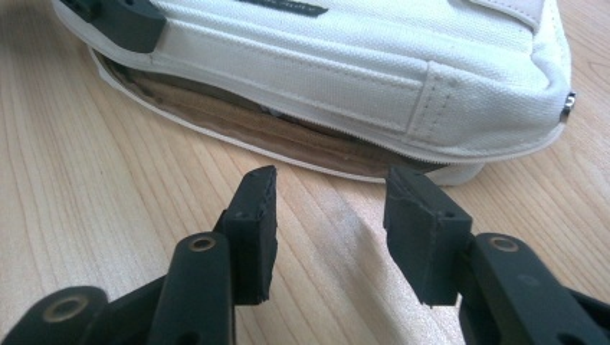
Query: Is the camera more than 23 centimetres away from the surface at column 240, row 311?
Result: No
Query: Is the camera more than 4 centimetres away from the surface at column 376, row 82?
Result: Yes
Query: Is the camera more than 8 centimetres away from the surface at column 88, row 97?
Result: Yes
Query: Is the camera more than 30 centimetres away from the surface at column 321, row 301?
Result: No
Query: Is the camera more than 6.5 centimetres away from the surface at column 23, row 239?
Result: Yes
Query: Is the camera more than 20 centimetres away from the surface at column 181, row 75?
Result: No
